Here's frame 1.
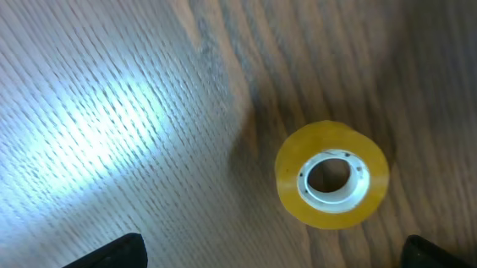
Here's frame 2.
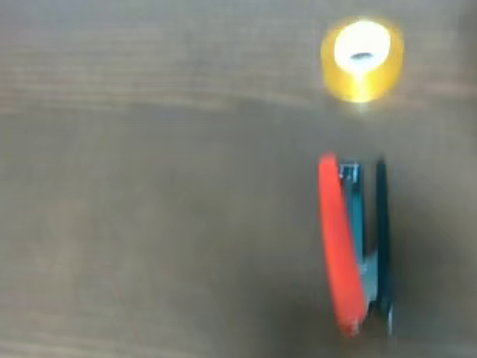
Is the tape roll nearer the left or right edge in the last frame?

right

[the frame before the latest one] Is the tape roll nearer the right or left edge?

right

